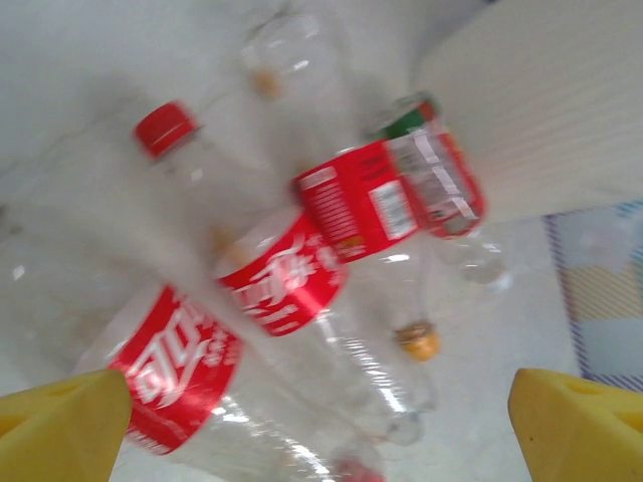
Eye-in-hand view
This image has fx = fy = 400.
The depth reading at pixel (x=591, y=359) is 63.3 cm.
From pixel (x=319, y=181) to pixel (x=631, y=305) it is 60.5 cm.
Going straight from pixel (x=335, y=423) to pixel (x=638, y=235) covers 57.5 cm.
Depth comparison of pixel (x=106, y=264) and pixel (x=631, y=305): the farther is pixel (x=631, y=305).
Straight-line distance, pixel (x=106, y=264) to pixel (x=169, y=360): 7.9 cm.
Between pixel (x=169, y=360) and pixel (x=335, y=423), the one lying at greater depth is pixel (x=335, y=423).
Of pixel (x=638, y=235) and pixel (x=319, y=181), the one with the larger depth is pixel (x=638, y=235).
